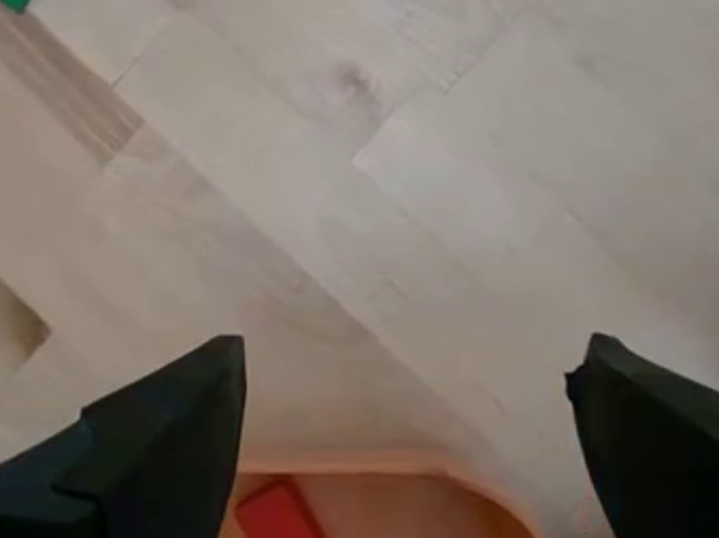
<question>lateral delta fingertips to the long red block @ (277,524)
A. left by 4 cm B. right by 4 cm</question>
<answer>A</answer>
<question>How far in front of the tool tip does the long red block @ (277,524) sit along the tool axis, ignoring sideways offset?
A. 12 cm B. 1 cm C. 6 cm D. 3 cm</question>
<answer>A</answer>
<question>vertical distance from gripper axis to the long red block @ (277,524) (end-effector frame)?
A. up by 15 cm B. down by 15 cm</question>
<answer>B</answer>
